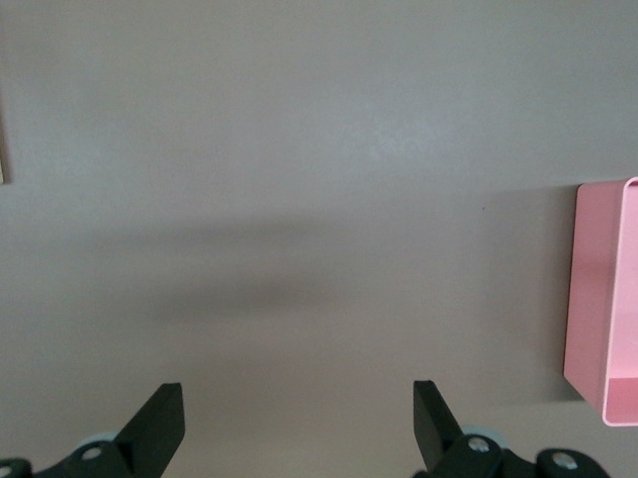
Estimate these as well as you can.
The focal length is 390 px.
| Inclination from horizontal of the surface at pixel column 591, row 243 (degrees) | 87 |
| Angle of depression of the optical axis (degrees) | 81 |
